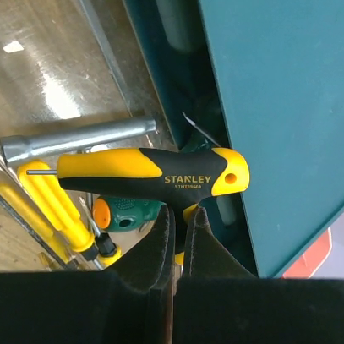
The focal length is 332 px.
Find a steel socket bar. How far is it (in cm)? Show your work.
Location: (80, 140)
Edges: (4, 152), (158, 128)
Size in the image = sqrt((158 - 4)**2 + (152 - 128)**2) = 156 px
Physical size ~ 10.2 cm
Depth = focal length * physical size / size in the image = 332 * 10.2 / 156 = 21.7 cm
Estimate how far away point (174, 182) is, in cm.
13.1
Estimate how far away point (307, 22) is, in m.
0.211
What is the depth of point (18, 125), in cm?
27.7
